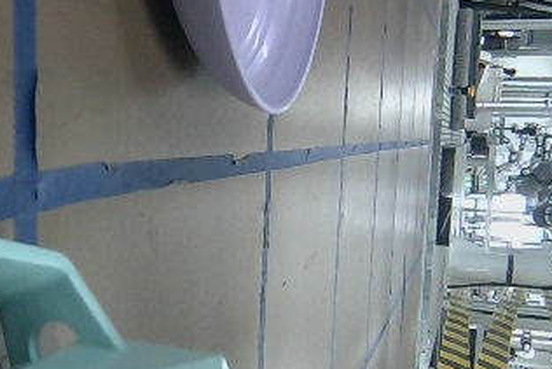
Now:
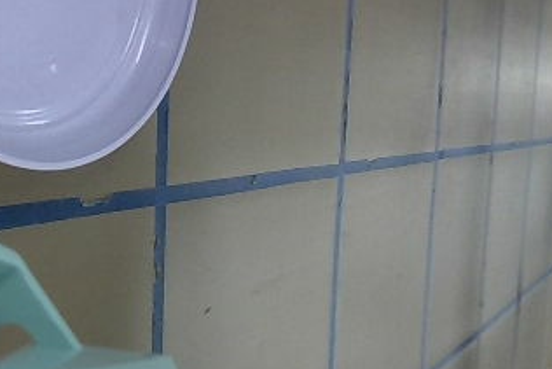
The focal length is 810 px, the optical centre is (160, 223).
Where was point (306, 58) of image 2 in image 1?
[332, 39]
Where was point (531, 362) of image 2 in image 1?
[407, 350]
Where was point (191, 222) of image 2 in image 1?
[280, 192]
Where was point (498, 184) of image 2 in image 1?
[400, 180]
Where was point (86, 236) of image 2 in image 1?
[234, 198]
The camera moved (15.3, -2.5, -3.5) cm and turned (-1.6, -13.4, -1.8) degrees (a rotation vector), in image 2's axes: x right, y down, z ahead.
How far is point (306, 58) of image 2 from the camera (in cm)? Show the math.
Same point in image 1: (332, 39)
Lens distortion: small
Without the rotation = (332, 39) rotated by (1.6, 13.4, 1.8) degrees = (553, 8)
Shift in x = 553 − 306 = 247 px
Pixels from centre = 553 − 160 = 393 px
Depth = (focal length × move right − pixels from centre × move ahead) ÷ shift = (810 × 15.3 − 393 × (-3.5)) ÷ 247 = (12393 − (-1375.5)) ÷ 247 = 13768.5 ÷ 247 = 55.7 cm
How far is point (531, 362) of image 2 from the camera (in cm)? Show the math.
Same point in image 1: (407, 350)
Lens distortion: small
Without the rotation = (407, 350) rotated by (1.6, 13.4, 1.8) degrees = (628, 351)
Shift in x = 628 − 531 = 97 px
Pixels from centre = 628 − 160 = 468 px
Depth = (focal length × move right − pixels from centre × move ahead) ÷ shift = (810 × 15.3 − 468 × (-3.5)) ÷ 97 = (12393 − (-1638)) ÷ 97 = 14031 ÷ 97 = 144.6 cm
